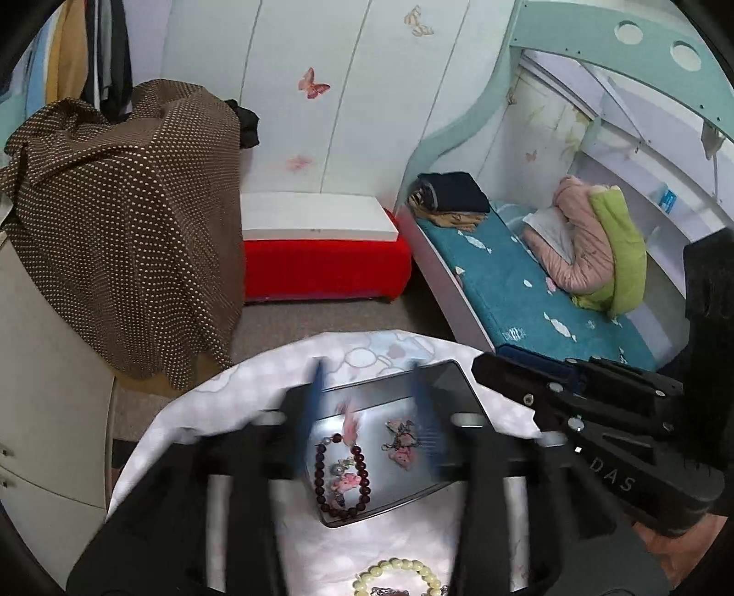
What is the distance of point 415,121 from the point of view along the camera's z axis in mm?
1049

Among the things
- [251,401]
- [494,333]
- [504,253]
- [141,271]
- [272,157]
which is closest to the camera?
[251,401]

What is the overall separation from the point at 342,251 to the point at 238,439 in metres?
0.995

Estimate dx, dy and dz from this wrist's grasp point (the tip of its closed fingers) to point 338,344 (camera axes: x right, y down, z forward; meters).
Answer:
(-0.030, 0.017, 0.166)

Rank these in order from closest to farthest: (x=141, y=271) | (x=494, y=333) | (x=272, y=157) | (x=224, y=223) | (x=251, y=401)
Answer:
(x=251, y=401) < (x=141, y=271) < (x=224, y=223) < (x=494, y=333) < (x=272, y=157)

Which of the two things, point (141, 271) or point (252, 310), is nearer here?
point (141, 271)

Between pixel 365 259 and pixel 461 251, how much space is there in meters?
0.377

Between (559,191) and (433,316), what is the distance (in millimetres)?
919

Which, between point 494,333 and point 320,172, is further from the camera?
point 320,172

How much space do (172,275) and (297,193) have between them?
0.852 meters

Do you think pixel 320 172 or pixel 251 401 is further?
pixel 320 172

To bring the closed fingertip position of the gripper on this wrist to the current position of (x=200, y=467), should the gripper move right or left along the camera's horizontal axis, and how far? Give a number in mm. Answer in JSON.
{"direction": "left", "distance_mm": 43}

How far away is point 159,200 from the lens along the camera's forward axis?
0.337 meters

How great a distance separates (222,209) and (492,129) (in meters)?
1.262

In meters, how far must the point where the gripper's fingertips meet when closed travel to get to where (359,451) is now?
0.130

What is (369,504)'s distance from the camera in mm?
183

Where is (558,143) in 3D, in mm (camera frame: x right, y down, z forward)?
(1151, -915, 1224)

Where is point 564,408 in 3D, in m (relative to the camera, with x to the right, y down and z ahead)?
(0.077, 0.044, 0.083)

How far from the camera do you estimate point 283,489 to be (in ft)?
0.589

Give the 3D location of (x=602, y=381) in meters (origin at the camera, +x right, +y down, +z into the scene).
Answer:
(0.130, 0.048, 0.110)

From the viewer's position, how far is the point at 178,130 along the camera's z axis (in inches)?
14.40

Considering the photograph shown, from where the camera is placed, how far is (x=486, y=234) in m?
1.201

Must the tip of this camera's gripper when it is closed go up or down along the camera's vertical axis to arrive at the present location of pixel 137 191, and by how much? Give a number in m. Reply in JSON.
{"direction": "up", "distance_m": 0.193}

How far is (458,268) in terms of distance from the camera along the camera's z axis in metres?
0.964

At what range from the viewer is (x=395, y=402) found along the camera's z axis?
25.6 cm

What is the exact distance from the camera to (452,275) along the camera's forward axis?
0.962 meters

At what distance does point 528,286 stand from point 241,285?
1.079 metres
